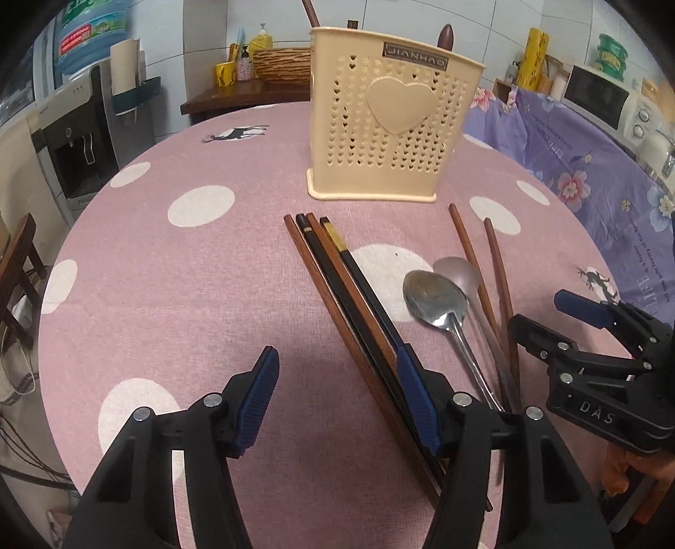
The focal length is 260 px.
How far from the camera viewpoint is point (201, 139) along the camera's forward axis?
12.98 inches

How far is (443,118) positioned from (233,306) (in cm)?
22.1

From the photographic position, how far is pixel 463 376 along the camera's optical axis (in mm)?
139

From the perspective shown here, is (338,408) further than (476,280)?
No

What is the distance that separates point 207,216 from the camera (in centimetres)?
20.9

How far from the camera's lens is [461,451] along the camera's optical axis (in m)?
0.05

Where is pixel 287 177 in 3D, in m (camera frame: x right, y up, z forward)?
(-0.054, 0.113, 0.257)

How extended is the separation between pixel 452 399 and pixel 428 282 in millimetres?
108

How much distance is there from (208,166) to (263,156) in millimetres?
72

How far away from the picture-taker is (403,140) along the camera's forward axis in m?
0.19

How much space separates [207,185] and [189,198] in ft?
0.09

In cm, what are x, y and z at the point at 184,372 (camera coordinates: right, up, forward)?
(-8.9, -5.2, 12.5)

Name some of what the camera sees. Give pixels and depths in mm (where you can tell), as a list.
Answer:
- water dispenser (80,139)
- grey spoon (460,275): 188 mm
- wooden chair (17,270)
- microwave (608,101)
- cream perforated utensil holder (388,118): 174 mm
- steel spoon (435,300): 157 mm

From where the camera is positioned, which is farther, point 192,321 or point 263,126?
point 263,126

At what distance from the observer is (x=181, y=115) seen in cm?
58.7

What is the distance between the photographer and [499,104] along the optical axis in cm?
58.3

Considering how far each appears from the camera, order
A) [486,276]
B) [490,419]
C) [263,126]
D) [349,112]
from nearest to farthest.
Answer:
[490,419] → [349,112] → [486,276] → [263,126]

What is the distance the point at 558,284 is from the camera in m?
0.20
